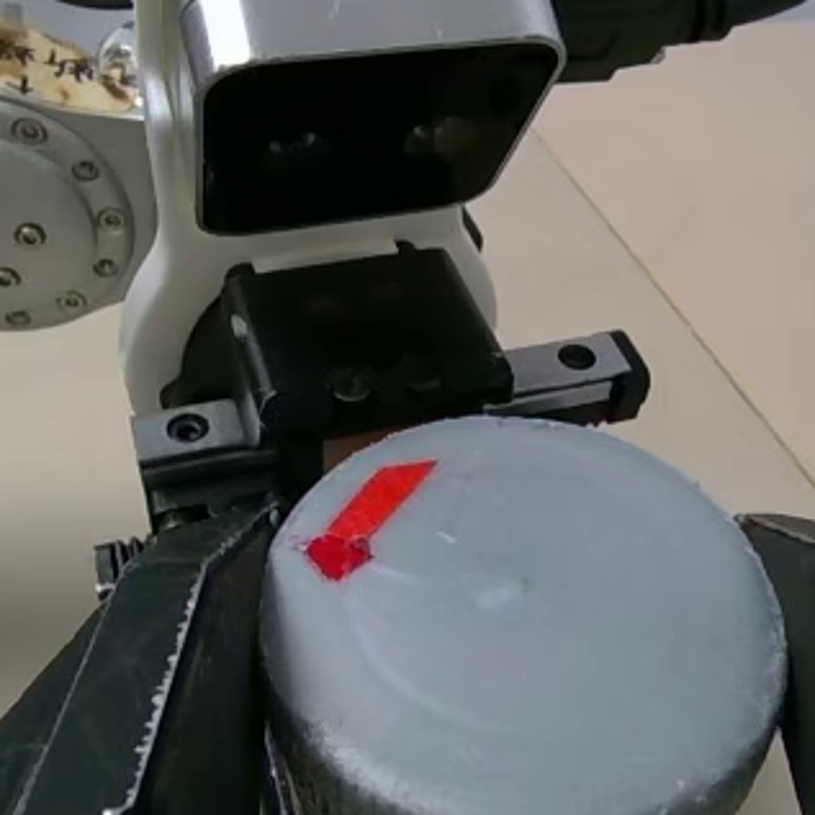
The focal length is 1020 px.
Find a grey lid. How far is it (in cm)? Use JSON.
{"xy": [528, 705], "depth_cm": 8.2}
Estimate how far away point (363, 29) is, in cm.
10.2
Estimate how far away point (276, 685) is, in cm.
8.7
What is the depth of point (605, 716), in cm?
8.2
